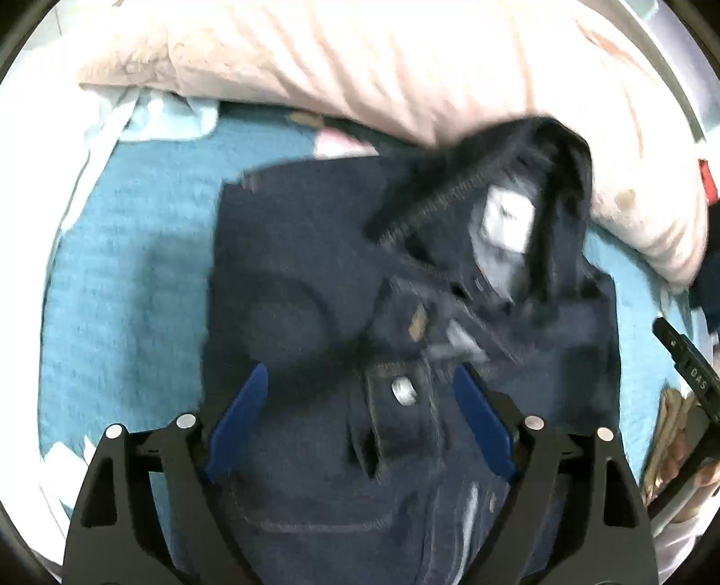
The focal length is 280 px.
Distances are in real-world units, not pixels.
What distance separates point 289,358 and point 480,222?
0.575 ft

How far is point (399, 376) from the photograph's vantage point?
18.3cm

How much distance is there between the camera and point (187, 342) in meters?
0.163

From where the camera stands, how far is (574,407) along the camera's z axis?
212 millimetres

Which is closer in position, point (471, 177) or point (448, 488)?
point (471, 177)

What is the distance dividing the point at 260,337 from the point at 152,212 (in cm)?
14.3

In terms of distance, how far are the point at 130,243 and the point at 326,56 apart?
20.1cm

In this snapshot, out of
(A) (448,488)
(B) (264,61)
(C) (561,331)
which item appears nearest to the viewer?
(B) (264,61)

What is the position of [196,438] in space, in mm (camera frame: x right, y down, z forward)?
(-49, 44, 64)

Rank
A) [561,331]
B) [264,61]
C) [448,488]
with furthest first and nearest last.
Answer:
[561,331] > [448,488] > [264,61]

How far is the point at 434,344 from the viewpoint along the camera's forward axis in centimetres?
19.1

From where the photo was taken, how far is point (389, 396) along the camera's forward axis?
0.179 meters

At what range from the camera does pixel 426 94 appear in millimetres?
153

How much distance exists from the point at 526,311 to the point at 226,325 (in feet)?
0.742

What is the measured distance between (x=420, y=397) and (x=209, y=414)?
14.8cm

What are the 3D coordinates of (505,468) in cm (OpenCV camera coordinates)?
(4.3, 5.2, 6.2)

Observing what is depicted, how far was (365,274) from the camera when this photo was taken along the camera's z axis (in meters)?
0.183

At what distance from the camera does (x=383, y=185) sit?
19.8 cm

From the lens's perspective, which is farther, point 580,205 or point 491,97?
point 580,205

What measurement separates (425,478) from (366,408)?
82mm

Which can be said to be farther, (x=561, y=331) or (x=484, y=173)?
(x=561, y=331)

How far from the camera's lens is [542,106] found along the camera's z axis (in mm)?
143

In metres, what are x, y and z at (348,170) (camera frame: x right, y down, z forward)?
(-0.009, -0.093, 0.198)
